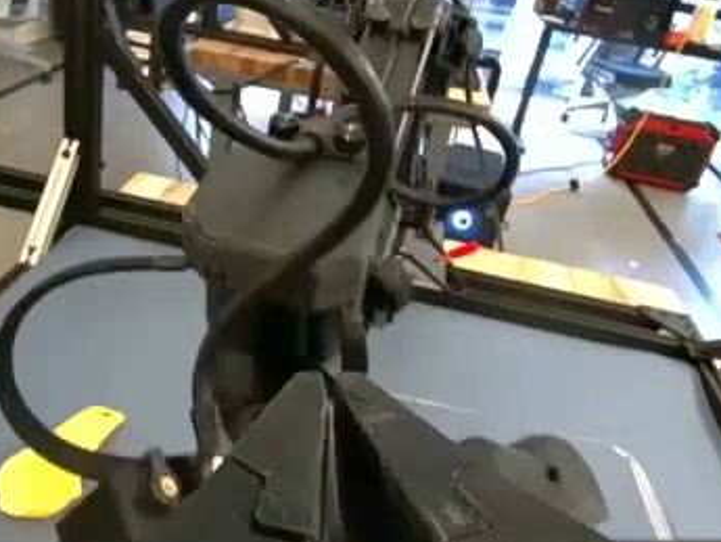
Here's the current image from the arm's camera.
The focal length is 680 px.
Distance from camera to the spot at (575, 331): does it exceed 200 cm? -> No.
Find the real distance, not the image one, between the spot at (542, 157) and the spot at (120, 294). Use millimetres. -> They're about 3911 mm apart.
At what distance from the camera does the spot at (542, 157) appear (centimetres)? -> That's 439.0 cm.
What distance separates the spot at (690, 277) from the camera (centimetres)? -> Estimated at 351.2 cm.
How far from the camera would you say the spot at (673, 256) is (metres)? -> The depth is 3.681 m.
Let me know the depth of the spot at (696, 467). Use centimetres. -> Roughly 75.5 cm.
